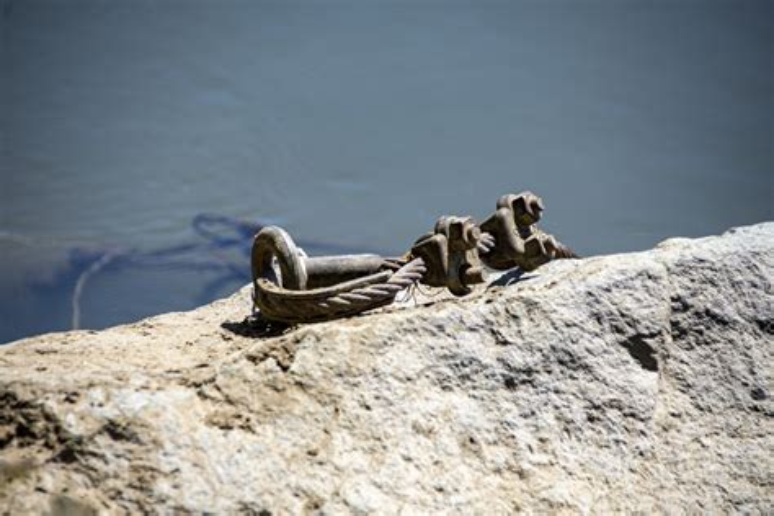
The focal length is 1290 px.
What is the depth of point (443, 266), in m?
1.291
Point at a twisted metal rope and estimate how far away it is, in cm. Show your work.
Position in the image: (335, 296)
Edge pixels: (260, 309), (425, 271)
Size in pixels = √((425 - 260)² + (309 - 271)²) = 169 px
Physical size ≈ 16.2 cm
Depth = focal length × physical size / size in pixels = 1290 × 16.2 / 169 = 123.7 cm
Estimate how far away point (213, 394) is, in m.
1.076
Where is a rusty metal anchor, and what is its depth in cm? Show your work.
Position in the image: (395, 275)
Edge pixels: (255, 291), (569, 249)
Size in pixels = √((569 - 255)² + (291 - 249)²) = 317 px
Physical size ≈ 31.6 cm
Depth = focal length × physical size / size in pixels = 1290 × 31.6 / 317 = 128.6 cm
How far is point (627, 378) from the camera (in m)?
1.171
